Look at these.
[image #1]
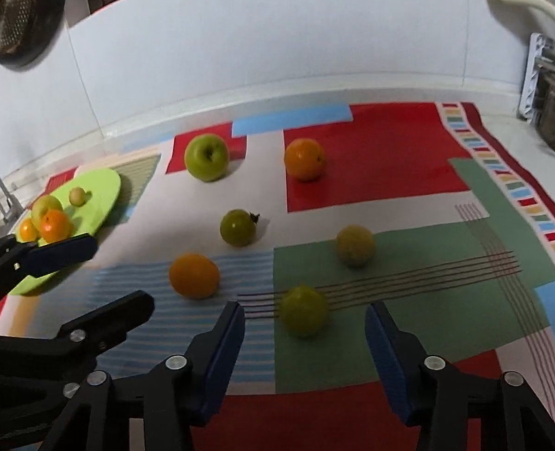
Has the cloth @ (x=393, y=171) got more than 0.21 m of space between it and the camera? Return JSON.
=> {"estimate": true}
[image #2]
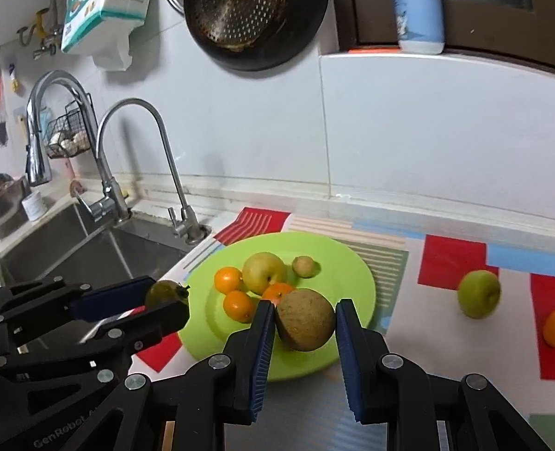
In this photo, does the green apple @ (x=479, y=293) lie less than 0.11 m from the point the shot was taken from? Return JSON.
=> {"estimate": false}
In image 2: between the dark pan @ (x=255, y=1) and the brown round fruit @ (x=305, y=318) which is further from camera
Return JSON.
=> {"estimate": "dark pan"}
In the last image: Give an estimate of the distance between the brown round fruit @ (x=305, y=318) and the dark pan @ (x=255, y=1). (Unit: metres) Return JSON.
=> {"estimate_m": 0.351}
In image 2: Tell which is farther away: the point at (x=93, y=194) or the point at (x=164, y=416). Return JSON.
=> {"estimate": "point at (x=93, y=194)"}
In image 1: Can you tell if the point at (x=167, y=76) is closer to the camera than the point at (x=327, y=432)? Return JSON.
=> {"estimate": false}
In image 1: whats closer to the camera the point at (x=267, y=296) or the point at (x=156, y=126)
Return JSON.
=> {"estimate": "point at (x=267, y=296)"}
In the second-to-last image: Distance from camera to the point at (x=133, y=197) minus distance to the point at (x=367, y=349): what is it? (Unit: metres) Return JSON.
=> {"estimate_m": 0.164}
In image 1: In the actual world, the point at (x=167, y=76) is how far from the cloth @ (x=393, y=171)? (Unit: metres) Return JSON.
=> {"estimate_m": 0.328}
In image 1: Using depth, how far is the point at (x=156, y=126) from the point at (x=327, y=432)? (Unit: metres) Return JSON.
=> {"estimate_m": 0.424}
